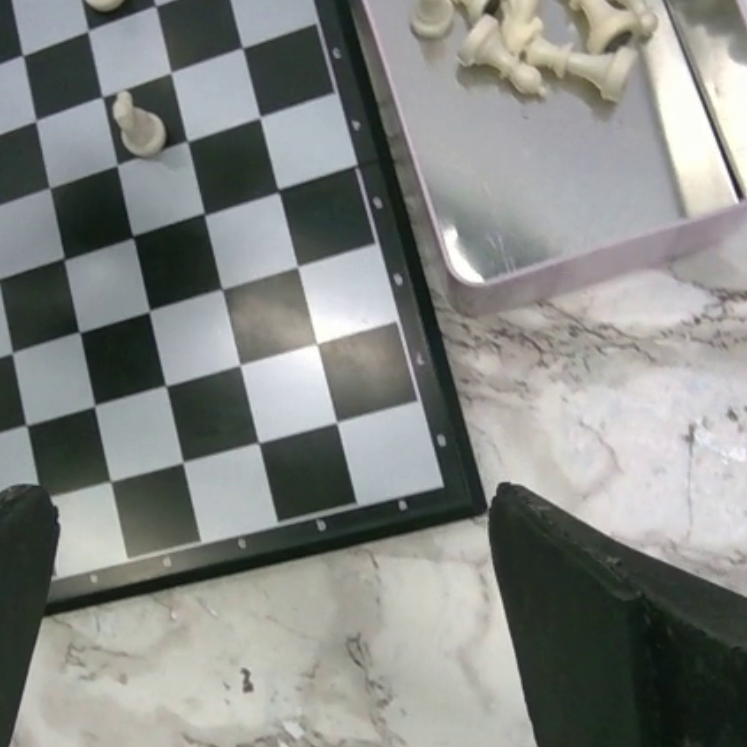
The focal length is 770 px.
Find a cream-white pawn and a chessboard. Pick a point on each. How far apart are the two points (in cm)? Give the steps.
Cream-white pawn: pixel (481, 52), depth ≈ 29.6 cm
Chessboard: pixel (122, 329), depth ≈ 31.4 cm
Gap in the image plane ≈ 17.8 cm
Depth gap = 31.4 - 29.6 = 1.8 cm
Distance = sqrt(gap in the image plane^2 + depth gap^2) = sqrt(17.8^2 + 1.8^2) = 17.9 cm
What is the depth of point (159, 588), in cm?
30.5
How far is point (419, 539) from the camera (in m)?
0.300
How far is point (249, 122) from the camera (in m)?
0.311
